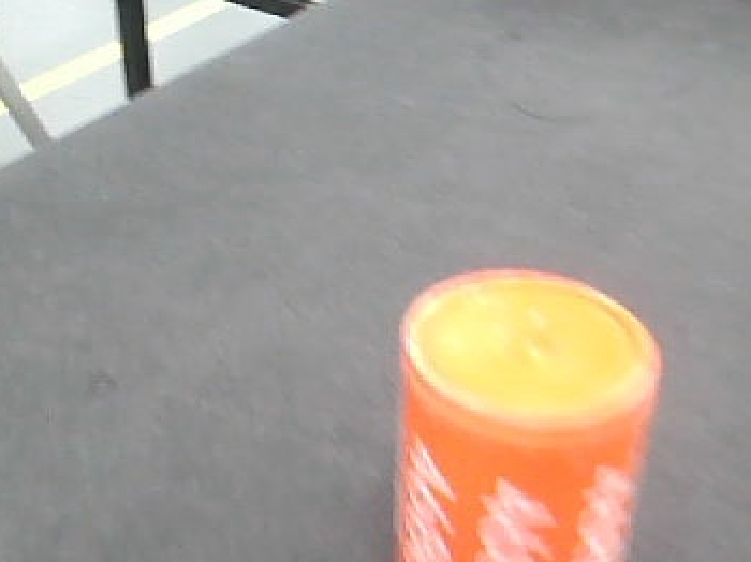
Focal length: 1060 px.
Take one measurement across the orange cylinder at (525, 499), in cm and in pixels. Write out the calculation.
Physical size: about 4.3 cm
Edges: (400, 497), (634, 502)
Apparent size = sqrt((634 - 400)^2 + (502 - 497)^2) = 234 px
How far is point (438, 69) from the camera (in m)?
0.479
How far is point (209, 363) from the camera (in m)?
0.293
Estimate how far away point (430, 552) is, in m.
0.192
